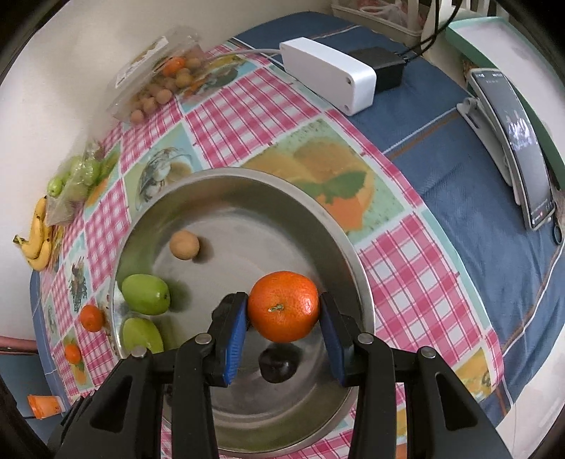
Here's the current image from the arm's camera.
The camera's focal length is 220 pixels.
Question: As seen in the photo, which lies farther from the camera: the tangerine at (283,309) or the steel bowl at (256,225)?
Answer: The steel bowl.

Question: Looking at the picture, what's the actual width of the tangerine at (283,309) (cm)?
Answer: 3.6 centimeters.

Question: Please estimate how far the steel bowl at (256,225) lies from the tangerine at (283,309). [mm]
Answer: 82 millimeters.

